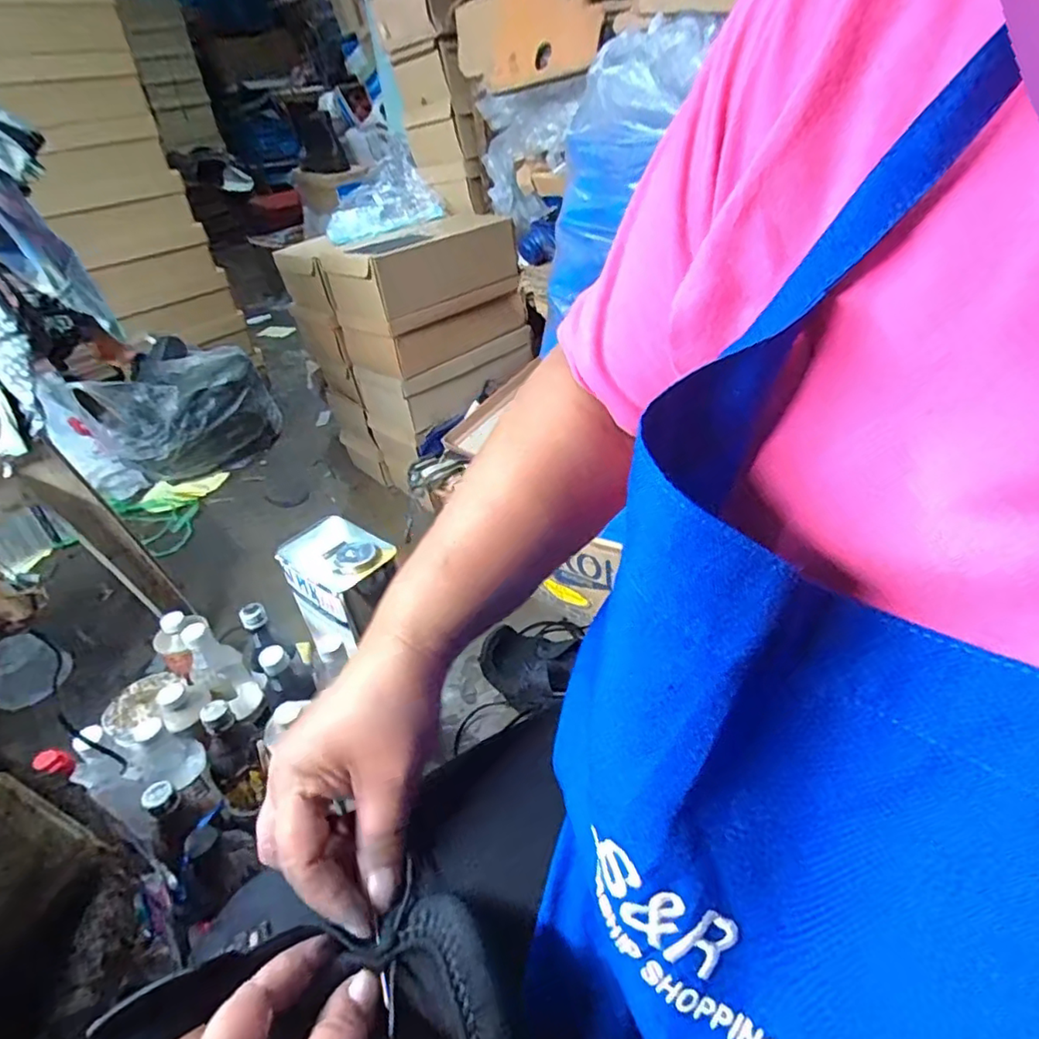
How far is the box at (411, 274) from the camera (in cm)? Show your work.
Edge pixels: (290, 296), (517, 260)
Physical size ≈ 43.3 cm
Size in the image = √((517 - 290)² + (296 - 260)²) = 230 px
Focal length ≈ 600 px
Depth = focal length · physical size / size in the image = 600 · 43.3 / 230 = 113.0 cm
